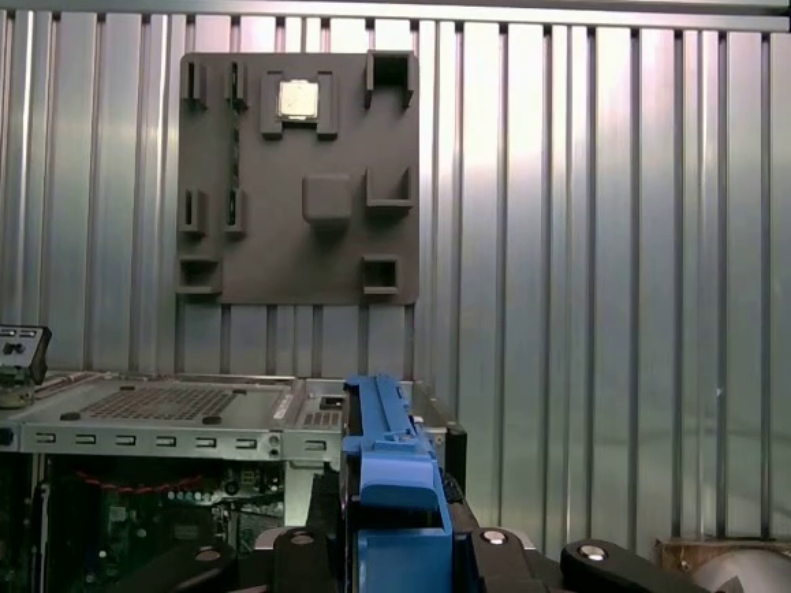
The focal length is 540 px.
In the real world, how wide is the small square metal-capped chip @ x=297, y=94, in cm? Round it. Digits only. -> 3
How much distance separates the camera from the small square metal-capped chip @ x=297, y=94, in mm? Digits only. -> 451
